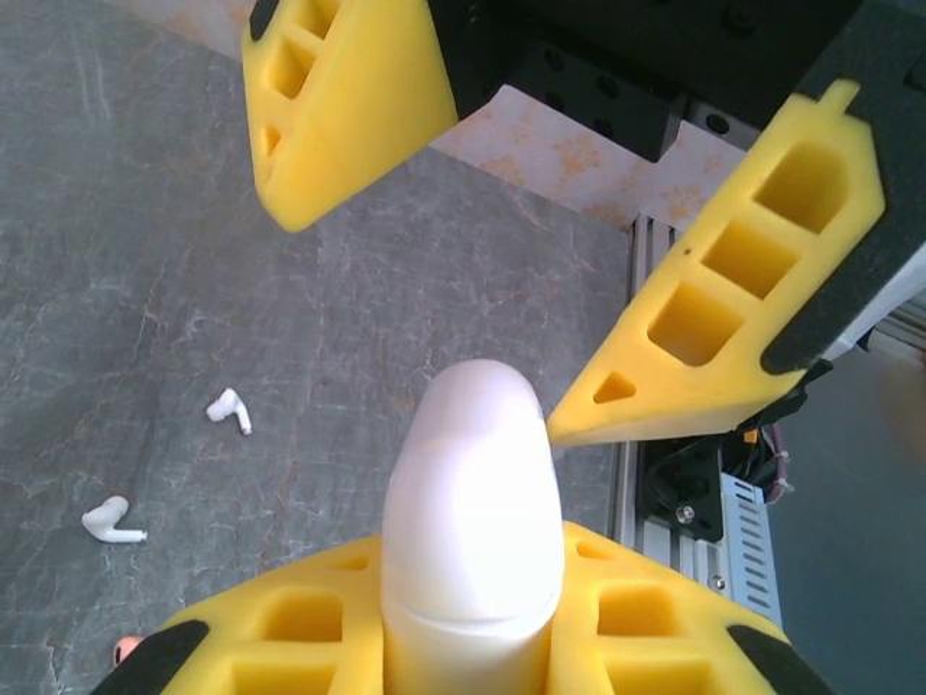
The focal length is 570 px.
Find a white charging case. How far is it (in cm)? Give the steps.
Position in the image: (470, 507)
Opposite edges: (382, 527), (560, 527)
Size in pixels = 560 − 382 = 178 px
True size ≈ 2.0 cm
Distance = focal length × true size ÷ size in pixels = 570 × 2.0 ÷ 178 = 6.4 cm
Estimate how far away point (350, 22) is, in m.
0.11
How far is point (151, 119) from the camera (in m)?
0.53
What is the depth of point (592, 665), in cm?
5.4
